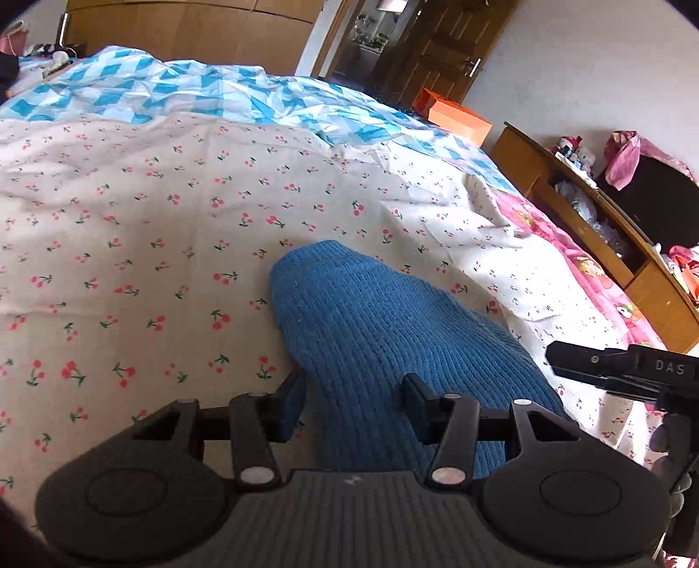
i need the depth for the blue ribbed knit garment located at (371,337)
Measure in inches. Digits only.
7.0
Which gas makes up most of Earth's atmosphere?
Nitrogen.
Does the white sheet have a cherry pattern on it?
Yes, small red cherries.
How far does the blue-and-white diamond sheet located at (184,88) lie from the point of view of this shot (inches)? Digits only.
20.1
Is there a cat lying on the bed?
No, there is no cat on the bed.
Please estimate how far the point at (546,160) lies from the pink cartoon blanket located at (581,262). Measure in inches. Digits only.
37.6
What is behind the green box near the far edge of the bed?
The box is orange, not green; a doorway is behind it.
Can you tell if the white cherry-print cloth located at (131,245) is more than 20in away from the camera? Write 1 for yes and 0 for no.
0
